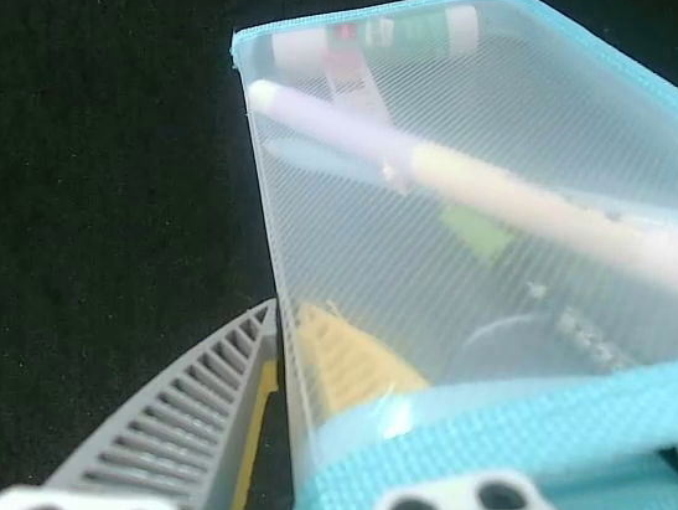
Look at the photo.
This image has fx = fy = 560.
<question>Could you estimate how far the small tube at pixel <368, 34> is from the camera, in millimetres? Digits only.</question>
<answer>210</answer>
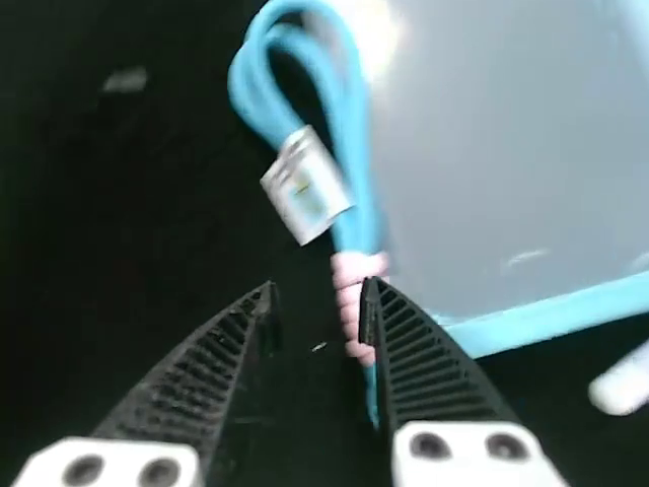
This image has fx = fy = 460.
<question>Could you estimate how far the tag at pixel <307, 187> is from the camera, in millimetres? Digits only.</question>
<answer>154</answer>
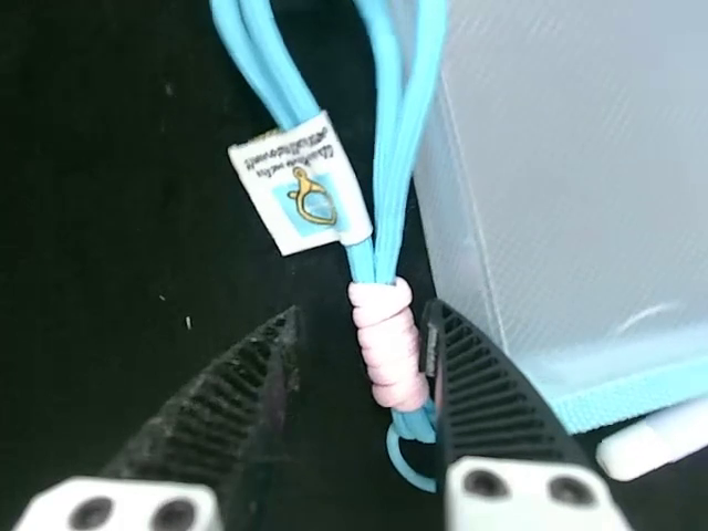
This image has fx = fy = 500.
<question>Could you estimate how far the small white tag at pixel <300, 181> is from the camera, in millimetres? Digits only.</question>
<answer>123</answer>
